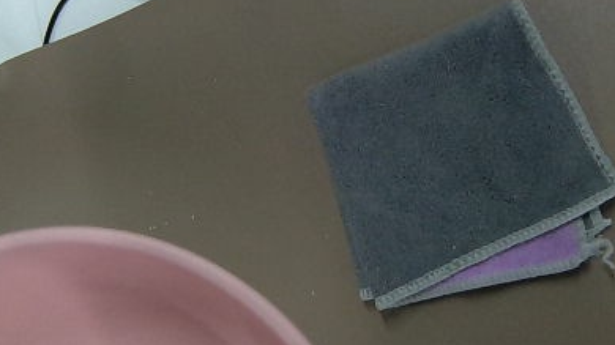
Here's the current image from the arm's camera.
width of the grey cloth in scene (cm): 12.6
sensor-to-grey cloth distance (cm): 35.6
